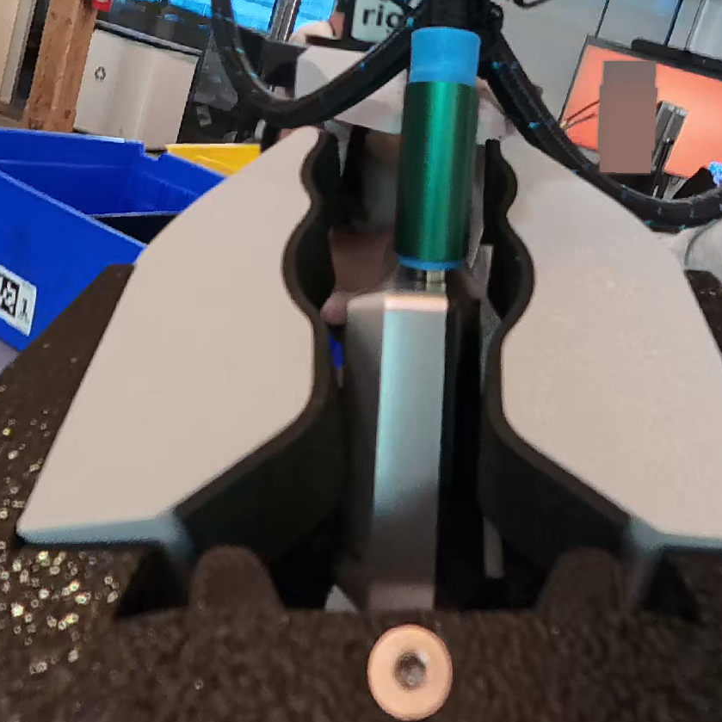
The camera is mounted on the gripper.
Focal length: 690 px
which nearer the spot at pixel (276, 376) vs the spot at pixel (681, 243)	The spot at pixel (276, 376).
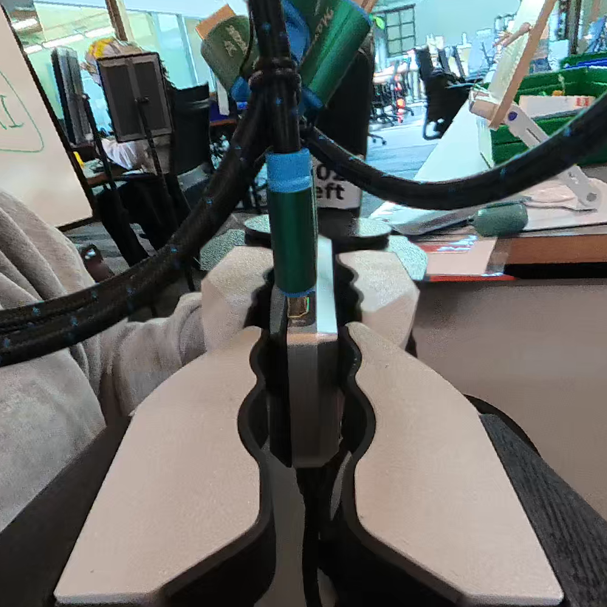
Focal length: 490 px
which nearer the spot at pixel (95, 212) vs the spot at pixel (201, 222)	The spot at pixel (201, 222).
